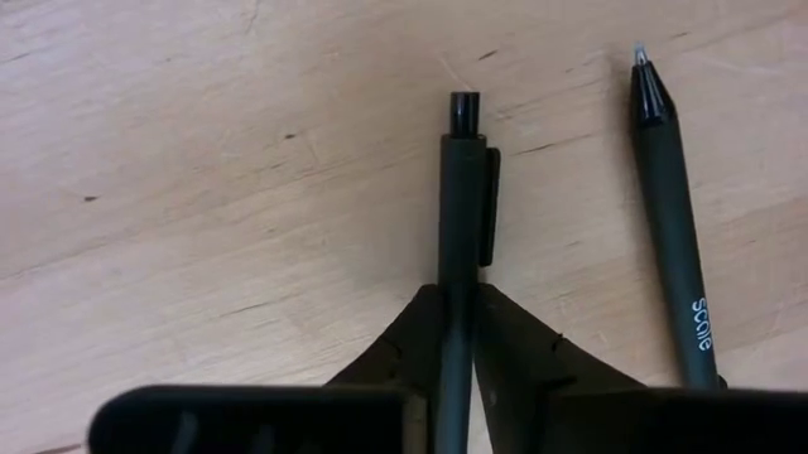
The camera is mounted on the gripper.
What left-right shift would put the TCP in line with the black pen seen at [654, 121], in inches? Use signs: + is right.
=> 1.8
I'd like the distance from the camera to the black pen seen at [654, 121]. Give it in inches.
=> 3.6
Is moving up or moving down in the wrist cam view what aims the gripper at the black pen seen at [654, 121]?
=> up
